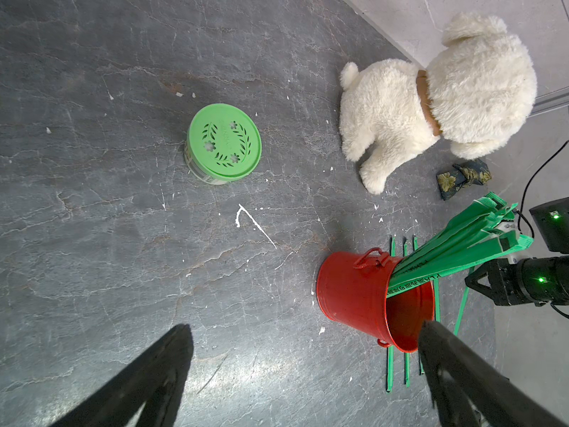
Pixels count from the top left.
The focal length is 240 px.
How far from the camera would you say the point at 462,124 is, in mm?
266 mm
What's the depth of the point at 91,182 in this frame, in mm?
220 mm
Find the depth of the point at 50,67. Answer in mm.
212 mm
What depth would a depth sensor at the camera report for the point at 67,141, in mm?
214 mm
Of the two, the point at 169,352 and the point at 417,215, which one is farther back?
the point at 417,215
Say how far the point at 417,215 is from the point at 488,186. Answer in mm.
475 mm
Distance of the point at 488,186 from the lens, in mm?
713 mm
